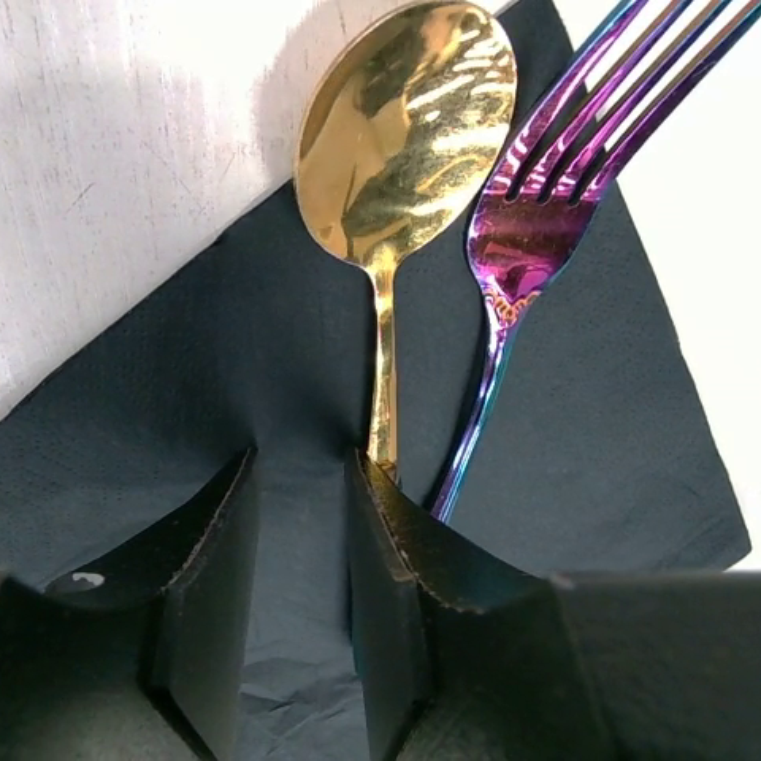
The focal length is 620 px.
What's the sideways direction that gets the gripper in line with the black paper napkin near [596, 474]? Answer: Right.
For horizontal alignment with the stationary gripper, must the fork near [544, 191] be moved to the left? True or false? Answer: True.
Should the gripper translate right or left in the image frame to decrease separation from the gold-bowled spoon near [406, 122]? Answer: Right.
Measured from the camera, is the gold-bowled spoon near [406, 122] farther or closer than the black paper napkin near [596, 474]? Answer: Closer.
